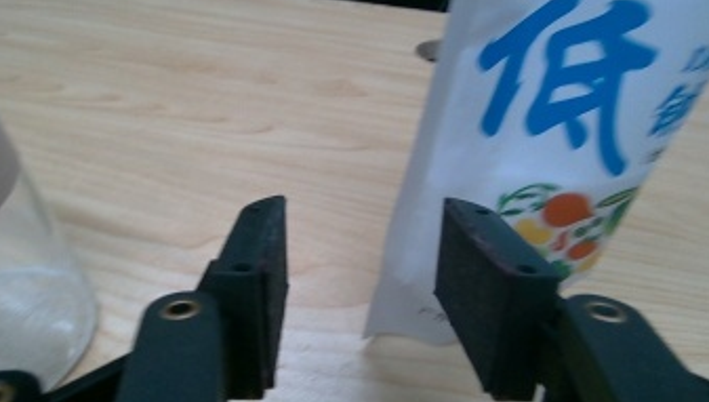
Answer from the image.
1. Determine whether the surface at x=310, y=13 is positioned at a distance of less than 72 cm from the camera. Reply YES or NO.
YES
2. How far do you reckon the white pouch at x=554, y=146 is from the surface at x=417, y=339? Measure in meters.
Just about 0.096 m.
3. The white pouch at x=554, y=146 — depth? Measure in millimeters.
Roughly 126 mm from the viewpoint.
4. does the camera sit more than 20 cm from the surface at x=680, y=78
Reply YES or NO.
NO
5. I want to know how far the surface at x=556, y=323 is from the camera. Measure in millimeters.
Somewhere near 76 mm.
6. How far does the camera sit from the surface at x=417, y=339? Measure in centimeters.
Around 18.5 cm.
